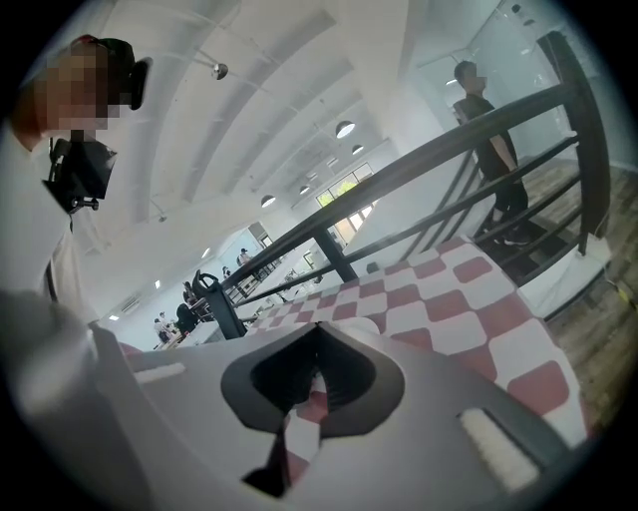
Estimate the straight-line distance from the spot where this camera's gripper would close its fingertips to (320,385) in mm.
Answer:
291

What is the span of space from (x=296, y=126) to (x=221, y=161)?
2.352m

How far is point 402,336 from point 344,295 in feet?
0.887

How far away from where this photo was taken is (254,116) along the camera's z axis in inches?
105.26

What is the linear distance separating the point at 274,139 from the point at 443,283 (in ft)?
16.572

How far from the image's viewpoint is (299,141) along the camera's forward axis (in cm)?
433.4

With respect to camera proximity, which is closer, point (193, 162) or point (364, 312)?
point (364, 312)

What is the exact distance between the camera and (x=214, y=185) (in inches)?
155.63

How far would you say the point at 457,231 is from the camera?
149.4 cm

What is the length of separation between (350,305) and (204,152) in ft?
14.728

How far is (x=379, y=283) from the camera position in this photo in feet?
1.590

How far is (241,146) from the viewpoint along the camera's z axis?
3.317 m

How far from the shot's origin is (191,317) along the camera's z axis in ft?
6.919

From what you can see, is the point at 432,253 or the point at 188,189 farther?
the point at 188,189

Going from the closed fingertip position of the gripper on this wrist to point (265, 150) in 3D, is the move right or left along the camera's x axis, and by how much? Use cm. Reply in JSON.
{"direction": "left", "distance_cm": 162.8}

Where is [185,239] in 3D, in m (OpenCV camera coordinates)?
(-4.075, -0.374, 3.723)

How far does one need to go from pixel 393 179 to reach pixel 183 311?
338.1 cm

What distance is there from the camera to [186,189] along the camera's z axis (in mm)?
3301

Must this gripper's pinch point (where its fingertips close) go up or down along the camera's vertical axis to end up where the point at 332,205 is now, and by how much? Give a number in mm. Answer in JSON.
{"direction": "up", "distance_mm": 225}

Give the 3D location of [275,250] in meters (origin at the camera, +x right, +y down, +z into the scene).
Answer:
(-0.215, -0.006, 0.726)

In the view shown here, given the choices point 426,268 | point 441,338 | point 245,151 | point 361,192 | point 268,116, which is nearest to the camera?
point 441,338

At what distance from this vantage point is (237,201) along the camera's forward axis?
4.983m

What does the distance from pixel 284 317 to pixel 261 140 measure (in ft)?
15.500

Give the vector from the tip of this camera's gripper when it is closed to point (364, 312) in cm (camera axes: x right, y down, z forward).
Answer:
(13.8, 12.6, 30.5)

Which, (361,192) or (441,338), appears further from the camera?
(361,192)

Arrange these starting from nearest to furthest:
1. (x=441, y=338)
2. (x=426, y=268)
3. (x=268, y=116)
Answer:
(x=441, y=338) → (x=426, y=268) → (x=268, y=116)

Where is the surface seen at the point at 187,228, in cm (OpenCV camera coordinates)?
(-404.4, -71.5, 375.7)
